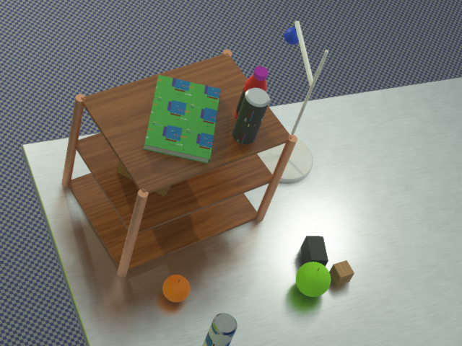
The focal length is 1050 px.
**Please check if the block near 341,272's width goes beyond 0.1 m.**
No.

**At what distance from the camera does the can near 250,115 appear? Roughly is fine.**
2.2 m.

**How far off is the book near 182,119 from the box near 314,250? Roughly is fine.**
0.5 m.

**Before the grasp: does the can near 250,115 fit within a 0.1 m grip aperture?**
Yes.

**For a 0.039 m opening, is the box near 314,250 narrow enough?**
No.

